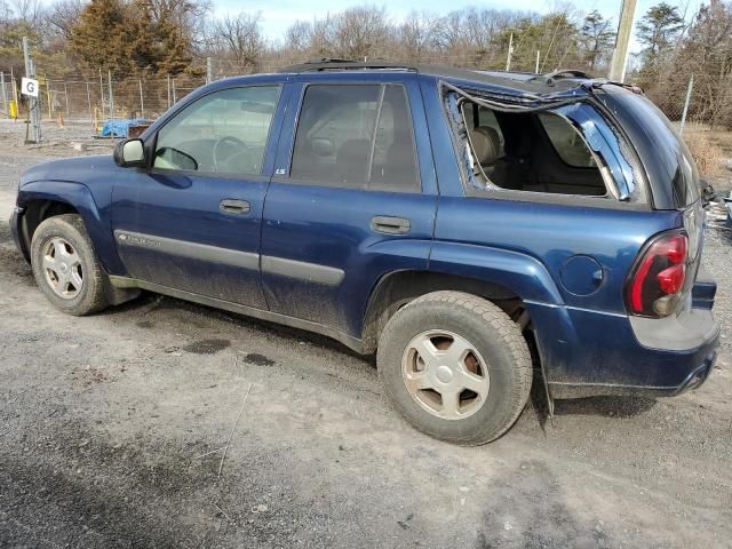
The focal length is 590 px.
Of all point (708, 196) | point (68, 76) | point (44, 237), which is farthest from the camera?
point (68, 76)

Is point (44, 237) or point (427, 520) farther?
point (44, 237)

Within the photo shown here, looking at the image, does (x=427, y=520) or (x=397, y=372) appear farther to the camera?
(x=397, y=372)

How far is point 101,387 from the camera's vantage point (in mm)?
3496

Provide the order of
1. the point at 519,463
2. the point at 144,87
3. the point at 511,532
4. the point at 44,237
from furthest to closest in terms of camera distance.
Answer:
the point at 144,87
the point at 44,237
the point at 519,463
the point at 511,532

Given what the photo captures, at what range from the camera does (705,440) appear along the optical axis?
3139 millimetres

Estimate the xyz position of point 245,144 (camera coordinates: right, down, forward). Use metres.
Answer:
(-0.74, -0.80, 3.64)

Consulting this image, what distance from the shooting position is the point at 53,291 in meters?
4.62

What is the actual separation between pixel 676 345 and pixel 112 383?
120 inches

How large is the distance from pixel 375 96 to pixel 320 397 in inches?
68.2

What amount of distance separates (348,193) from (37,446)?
1986 millimetres

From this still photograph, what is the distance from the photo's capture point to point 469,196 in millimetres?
2863

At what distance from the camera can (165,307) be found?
4.86 meters

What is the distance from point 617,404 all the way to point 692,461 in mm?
590

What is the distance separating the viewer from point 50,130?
85.4 feet

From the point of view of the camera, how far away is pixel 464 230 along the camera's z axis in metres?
2.83

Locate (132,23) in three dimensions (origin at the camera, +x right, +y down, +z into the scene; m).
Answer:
(-16.21, -17.40, 41.06)

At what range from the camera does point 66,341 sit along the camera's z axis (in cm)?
412

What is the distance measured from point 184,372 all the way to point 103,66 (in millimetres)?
43805

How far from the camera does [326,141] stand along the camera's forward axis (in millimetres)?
3328

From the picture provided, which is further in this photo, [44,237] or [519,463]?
[44,237]

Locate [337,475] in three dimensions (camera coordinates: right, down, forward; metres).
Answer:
(-0.13, 0.94, 2.76)

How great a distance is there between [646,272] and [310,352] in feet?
7.53
